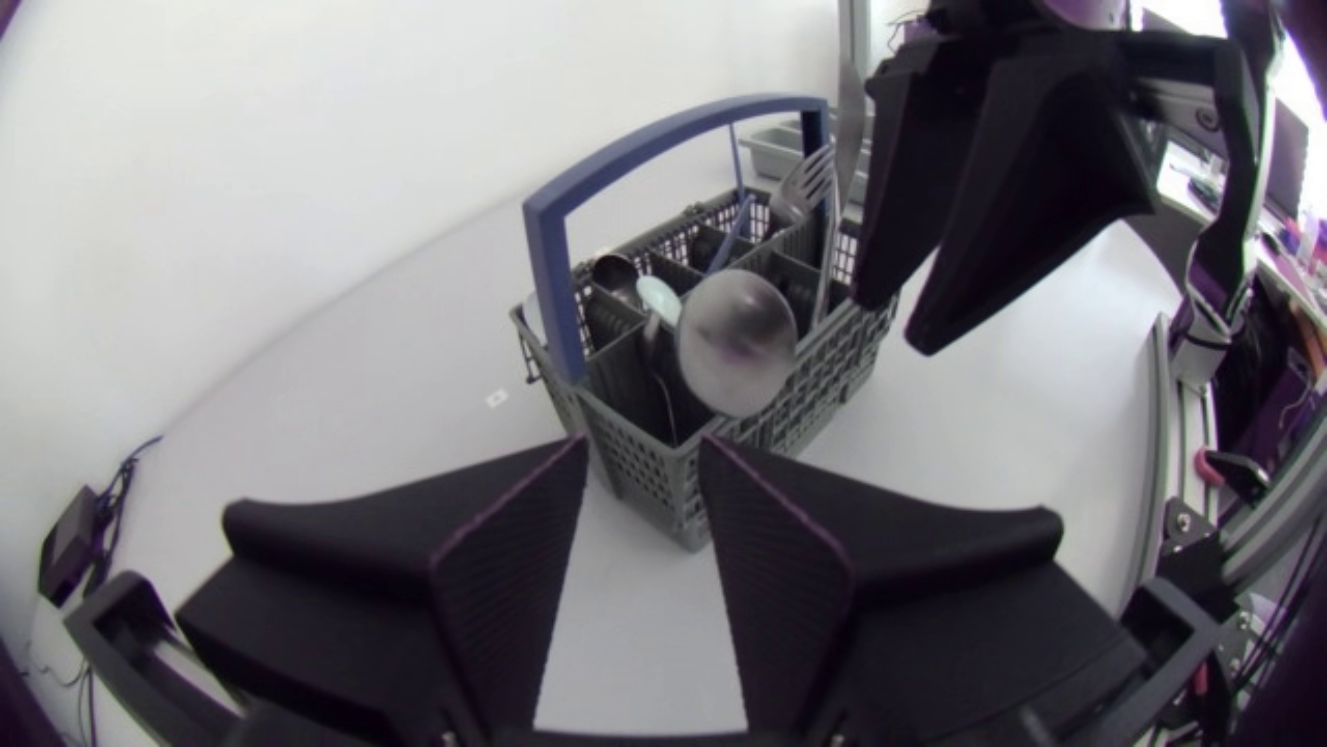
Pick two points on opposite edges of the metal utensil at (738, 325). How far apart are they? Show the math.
Physical size ≈ 5.3 cm
Endpoints: (738, 270), (738, 418)
Size in pixels = 418 − 270 = 148 px
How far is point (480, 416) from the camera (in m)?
0.379
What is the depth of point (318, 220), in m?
0.529
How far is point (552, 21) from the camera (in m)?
0.630
